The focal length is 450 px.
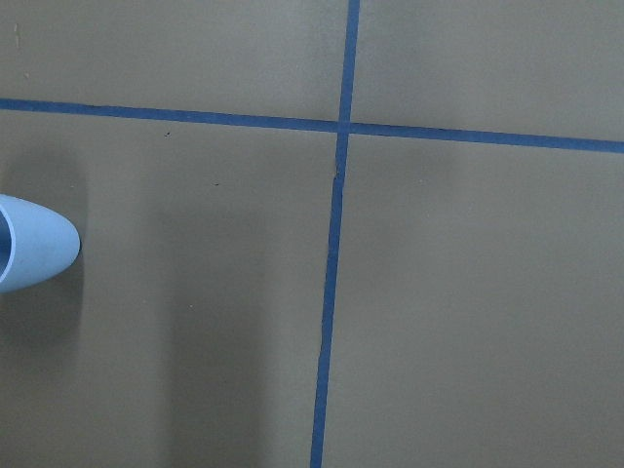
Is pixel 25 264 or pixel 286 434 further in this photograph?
pixel 286 434

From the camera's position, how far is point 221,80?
412mm

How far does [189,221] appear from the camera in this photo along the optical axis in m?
0.41

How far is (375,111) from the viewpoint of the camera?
1.335 feet

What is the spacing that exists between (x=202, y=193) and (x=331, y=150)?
12.3 centimetres

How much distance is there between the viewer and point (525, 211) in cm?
40.1

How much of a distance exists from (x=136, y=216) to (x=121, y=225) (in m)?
0.02

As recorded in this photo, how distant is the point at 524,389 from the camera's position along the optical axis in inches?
15.65

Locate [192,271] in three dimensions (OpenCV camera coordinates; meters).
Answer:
(-0.109, 0.035, 0.409)

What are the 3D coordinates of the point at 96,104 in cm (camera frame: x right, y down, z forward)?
(-20.0, -11.8, 41.4)

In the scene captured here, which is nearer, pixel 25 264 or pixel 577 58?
pixel 25 264

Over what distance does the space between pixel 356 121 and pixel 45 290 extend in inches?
12.71

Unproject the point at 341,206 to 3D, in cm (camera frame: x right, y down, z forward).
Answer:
(2.6, -2.4, 40.6)

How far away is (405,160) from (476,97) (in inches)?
3.36

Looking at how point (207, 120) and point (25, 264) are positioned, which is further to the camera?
point (207, 120)

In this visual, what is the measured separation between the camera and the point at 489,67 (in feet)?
1.33

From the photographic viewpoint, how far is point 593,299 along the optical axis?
1.305 ft

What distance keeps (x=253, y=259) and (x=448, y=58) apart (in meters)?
0.25

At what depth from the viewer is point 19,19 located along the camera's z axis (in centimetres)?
41.9

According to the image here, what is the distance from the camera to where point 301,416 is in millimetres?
403

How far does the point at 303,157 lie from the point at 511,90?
0.20 meters
